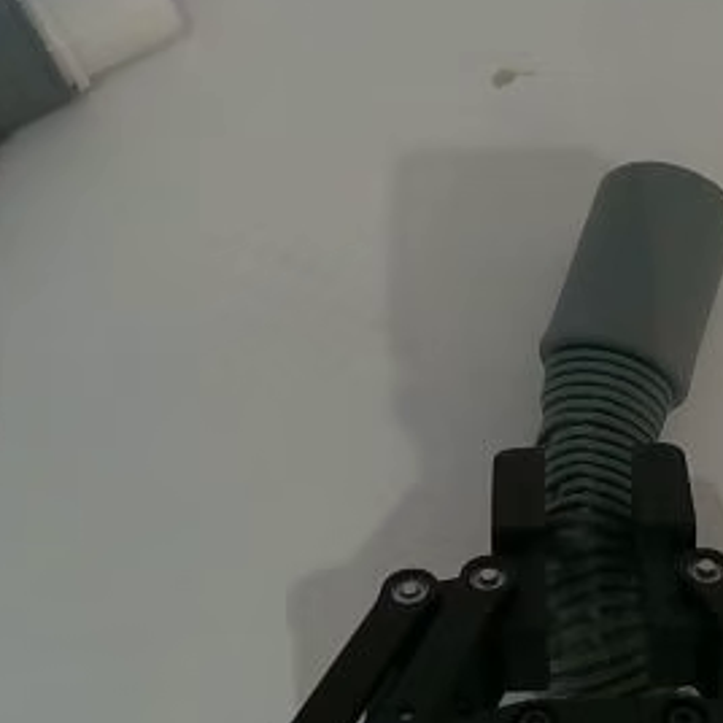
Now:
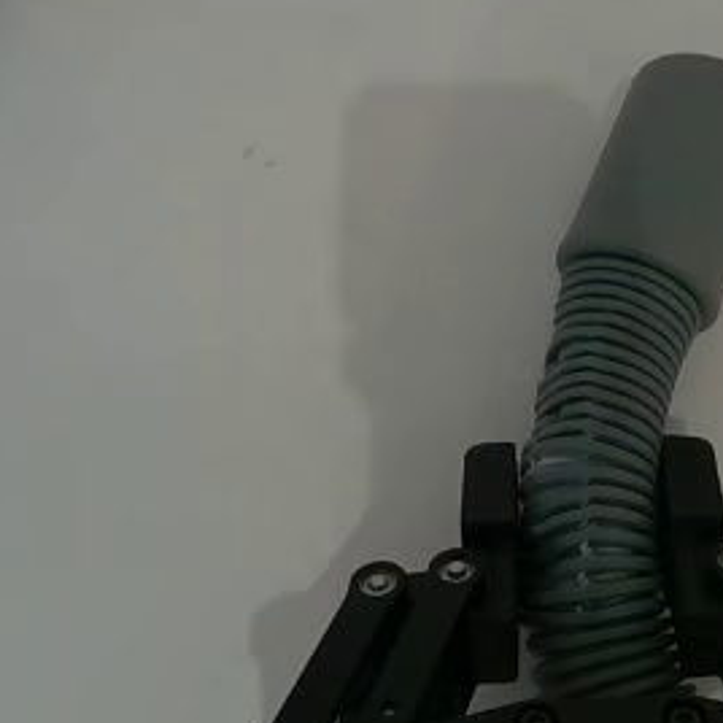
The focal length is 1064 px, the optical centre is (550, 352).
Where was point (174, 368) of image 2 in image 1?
[245, 477]
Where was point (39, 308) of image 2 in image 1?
[125, 423]
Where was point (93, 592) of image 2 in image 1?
[174, 681]
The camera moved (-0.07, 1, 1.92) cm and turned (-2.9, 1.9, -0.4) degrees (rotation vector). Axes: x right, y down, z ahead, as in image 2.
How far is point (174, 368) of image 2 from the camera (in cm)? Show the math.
Match in image 1: (245, 477)
Lens distortion: small
Corrected for the turn = (245, 477) rotated by (2.9, -1.9, 0.4) degrees = (207, 421)
Shift in y = 421 - 368 = 53 px
Pixels from centre = 421 - 352 = 69 px
Depth = (focal length * move down - pixels from centre * move ahead) / shift = (1064 * 1 - 69 * 1.92) / 53 = (1064 - 132.48) / 53 = 931.52 / 53 = 17.6 cm
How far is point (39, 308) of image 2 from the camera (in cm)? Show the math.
Match in image 1: (125, 423)
Lens distortion: small
Corrected for the turn = (125, 423) rotated by (2.9, -1.9, 0.4) degrees = (84, 367)
Shift in y = 367 - 308 = 59 px
Pixels from centre = 367 - 352 = 15 px
Depth = (focal length * move down - pixels from centre * move ahead) / shift = (1064 * 1 - 15 * 1.92) / 59 = (1064 - 28.8) / 59 = 1035.2 / 59 = 17.5 cm
